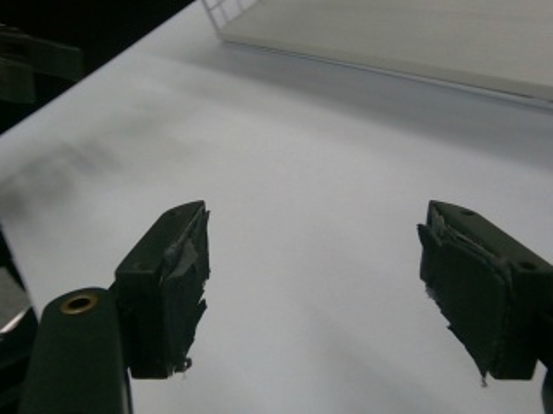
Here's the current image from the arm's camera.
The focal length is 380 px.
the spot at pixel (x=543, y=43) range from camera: 22.9 cm.
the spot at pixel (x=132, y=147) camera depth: 35.1 cm.
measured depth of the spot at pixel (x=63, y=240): 29.5 cm.
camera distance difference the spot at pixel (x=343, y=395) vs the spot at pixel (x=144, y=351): 8.8 cm.
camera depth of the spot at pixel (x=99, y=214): 30.1 cm.
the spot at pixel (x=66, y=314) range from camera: 6.4 cm.
